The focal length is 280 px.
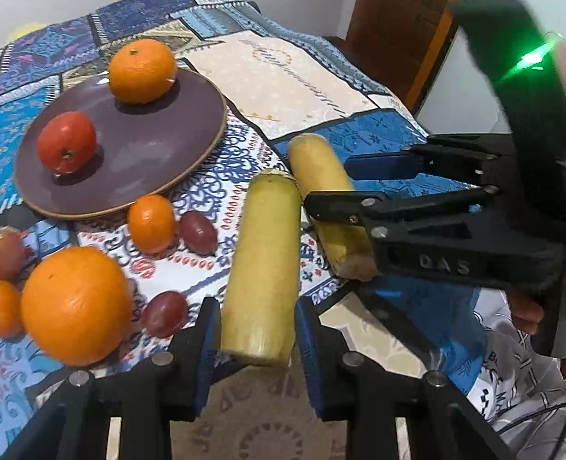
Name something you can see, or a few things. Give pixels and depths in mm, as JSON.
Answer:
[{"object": "tomato", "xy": [66, 142], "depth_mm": 149}, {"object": "purple plate", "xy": [148, 153], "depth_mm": 200}]

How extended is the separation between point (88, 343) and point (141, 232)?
0.067 m

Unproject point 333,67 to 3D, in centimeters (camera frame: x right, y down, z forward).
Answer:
(7.6, -23.3, 35.6)

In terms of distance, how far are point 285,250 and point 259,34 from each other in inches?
17.88

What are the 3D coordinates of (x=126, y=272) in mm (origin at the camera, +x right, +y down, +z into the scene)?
(-93, 25, 149)

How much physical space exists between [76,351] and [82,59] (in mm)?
477

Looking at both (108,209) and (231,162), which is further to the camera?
(231,162)

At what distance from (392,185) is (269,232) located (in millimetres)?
145

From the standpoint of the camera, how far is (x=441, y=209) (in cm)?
11.2

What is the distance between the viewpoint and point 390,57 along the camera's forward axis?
164.5 cm

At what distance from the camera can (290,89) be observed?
0.960 feet

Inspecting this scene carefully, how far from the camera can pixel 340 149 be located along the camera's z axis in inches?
9.86

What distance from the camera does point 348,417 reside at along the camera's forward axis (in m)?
0.066

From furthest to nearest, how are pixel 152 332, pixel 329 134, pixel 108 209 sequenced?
pixel 329 134 → pixel 108 209 → pixel 152 332

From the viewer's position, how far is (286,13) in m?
1.476

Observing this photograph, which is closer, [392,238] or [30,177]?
[392,238]

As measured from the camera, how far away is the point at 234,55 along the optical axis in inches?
12.43

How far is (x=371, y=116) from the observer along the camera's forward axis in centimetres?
29.3
